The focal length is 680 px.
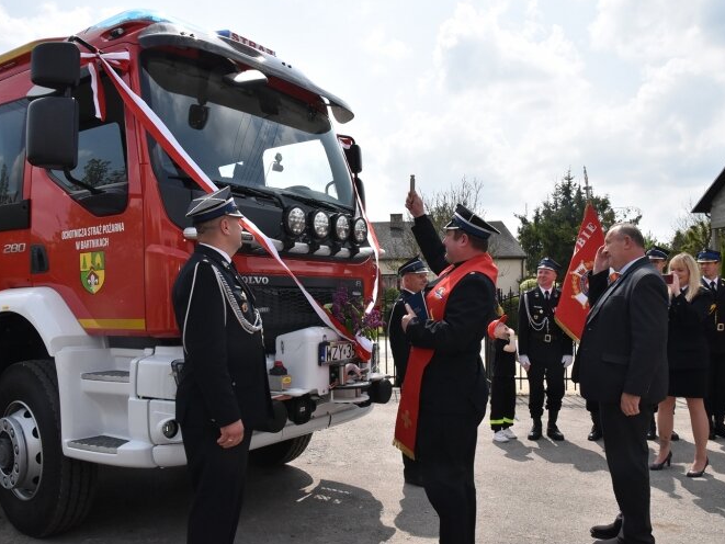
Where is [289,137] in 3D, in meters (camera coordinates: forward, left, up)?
(4.76, 0.52, 0.94)

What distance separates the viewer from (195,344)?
2.89 metres

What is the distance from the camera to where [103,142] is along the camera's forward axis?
4062mm

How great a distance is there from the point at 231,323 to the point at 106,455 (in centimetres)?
118

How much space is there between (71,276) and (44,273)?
27 cm

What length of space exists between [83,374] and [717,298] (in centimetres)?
640

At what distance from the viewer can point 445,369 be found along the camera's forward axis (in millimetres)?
3522

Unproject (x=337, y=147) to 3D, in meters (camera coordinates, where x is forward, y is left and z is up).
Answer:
(5.25, 0.20, 0.96)

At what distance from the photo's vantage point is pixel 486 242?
3.65 metres

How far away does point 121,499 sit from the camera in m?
5.03

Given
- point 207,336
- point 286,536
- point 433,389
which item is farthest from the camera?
point 286,536

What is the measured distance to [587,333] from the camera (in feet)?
14.1

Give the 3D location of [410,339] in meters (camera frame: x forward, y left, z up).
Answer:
(3.52, -0.25, -0.35)

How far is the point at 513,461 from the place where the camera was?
6.30m

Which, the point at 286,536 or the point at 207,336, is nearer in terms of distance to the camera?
the point at 207,336

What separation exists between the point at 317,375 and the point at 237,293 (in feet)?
3.62

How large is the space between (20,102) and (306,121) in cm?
192

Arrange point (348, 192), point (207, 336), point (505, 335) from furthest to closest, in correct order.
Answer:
point (505, 335), point (348, 192), point (207, 336)

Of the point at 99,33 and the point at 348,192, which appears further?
the point at 348,192

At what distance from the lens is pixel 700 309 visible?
617 centimetres

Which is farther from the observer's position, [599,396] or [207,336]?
[599,396]

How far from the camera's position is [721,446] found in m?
6.86

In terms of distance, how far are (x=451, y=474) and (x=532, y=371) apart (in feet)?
13.3
